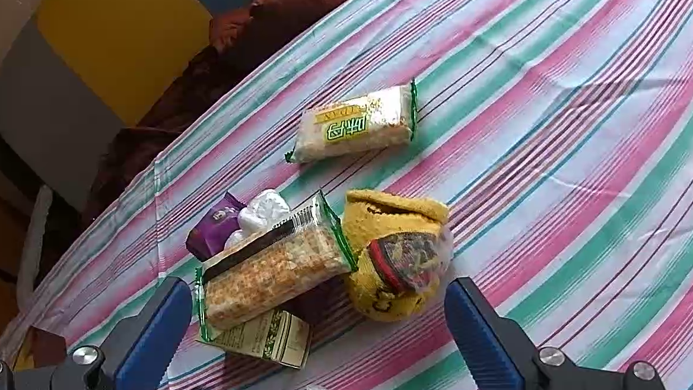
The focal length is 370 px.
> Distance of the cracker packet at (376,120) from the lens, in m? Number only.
0.256
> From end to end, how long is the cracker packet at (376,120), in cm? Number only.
9.9
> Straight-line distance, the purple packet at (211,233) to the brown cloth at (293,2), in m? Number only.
0.315
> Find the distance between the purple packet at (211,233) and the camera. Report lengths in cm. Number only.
26.9
